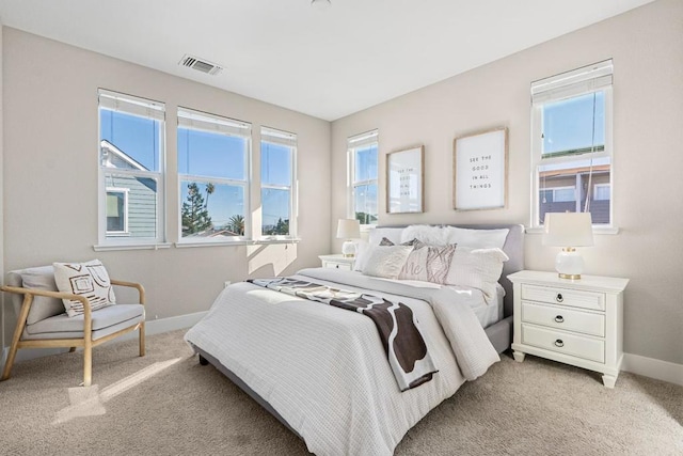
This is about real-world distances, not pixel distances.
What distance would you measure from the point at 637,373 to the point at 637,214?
121 cm

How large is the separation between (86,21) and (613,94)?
4.28m

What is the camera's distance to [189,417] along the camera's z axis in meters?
1.97

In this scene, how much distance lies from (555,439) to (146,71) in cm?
452

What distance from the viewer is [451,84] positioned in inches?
143

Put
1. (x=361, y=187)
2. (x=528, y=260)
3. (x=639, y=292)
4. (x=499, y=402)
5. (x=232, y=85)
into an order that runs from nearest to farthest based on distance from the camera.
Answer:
(x=499, y=402) → (x=639, y=292) → (x=528, y=260) → (x=232, y=85) → (x=361, y=187)

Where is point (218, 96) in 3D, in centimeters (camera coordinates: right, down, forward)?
(-147, -157, 395)

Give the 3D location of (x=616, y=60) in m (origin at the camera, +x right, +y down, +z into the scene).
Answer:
(2.18, -1.33, 2.62)

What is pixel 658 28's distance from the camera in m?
2.44

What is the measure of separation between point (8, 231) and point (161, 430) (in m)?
2.27

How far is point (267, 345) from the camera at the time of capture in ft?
6.43

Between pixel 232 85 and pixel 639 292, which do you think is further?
pixel 232 85

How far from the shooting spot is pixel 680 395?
219cm

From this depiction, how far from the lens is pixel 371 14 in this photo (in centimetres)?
259

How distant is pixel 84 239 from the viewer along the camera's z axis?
10.2ft

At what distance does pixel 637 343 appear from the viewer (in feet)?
8.34

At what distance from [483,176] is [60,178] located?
4036 mm

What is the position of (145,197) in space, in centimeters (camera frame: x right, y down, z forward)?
(-209, -33, 353)

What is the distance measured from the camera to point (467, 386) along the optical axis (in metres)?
2.27

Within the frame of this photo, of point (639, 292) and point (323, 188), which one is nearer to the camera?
point (639, 292)

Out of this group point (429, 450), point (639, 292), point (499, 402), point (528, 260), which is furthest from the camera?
point (528, 260)

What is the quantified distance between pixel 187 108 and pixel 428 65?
2.67m
